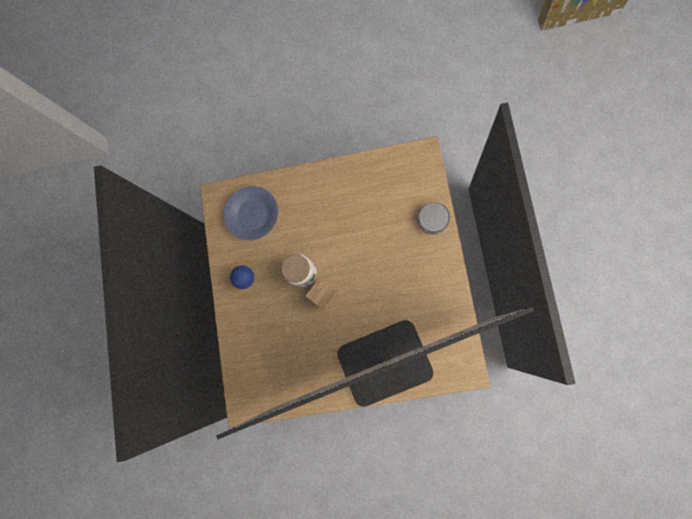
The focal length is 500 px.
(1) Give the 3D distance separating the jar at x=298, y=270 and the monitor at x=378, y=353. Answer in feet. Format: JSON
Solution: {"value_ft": 1.0}
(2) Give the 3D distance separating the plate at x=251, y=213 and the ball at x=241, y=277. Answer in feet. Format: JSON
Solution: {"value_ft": 0.7}
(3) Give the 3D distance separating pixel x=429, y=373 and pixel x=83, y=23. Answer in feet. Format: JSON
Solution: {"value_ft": 7.5}
